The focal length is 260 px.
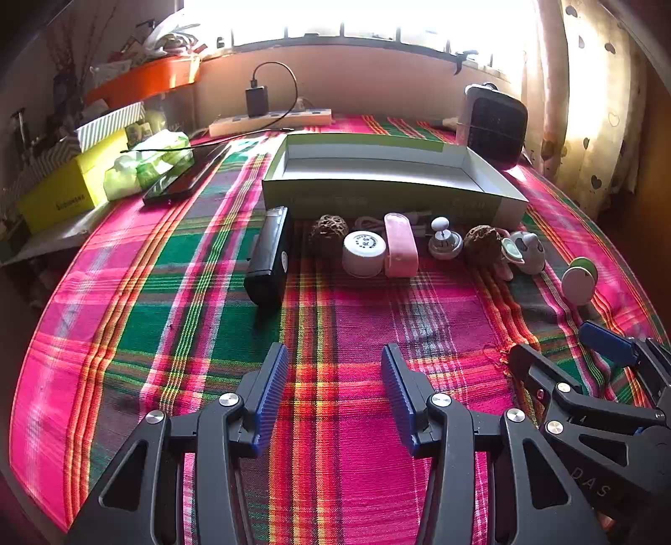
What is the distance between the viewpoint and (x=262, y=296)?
0.453 ft

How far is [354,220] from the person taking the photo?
7.96 inches

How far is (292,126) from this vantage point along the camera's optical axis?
16.91 inches

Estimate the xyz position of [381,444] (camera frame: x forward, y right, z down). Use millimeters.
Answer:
(96, 20, 70)

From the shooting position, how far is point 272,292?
0.448 ft

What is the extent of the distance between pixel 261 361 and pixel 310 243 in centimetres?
8.1

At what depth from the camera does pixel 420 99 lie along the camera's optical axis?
1.696ft

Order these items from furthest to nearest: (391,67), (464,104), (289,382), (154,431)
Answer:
(391,67) > (464,104) > (289,382) > (154,431)

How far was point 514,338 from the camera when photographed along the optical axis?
0.428ft

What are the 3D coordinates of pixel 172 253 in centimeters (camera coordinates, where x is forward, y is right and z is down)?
(17.9, -13.2, -2.5)

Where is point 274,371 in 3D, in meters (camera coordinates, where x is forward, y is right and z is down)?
(0.095, -0.024, 0.034)

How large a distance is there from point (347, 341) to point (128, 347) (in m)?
0.137

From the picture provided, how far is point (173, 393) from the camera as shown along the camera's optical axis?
4.18 inches

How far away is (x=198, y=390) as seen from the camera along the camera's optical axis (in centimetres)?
10.9

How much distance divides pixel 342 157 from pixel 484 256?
8.56 inches

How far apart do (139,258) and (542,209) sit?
1.516ft

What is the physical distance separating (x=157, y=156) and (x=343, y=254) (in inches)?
12.72

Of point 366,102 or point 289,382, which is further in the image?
point 366,102

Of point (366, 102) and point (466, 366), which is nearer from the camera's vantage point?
point (466, 366)

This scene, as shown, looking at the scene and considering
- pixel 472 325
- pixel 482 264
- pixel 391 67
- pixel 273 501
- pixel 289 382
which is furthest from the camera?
pixel 391 67

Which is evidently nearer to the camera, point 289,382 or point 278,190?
point 289,382

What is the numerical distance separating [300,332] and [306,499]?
85 mm

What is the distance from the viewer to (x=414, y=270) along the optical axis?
15.1 centimetres
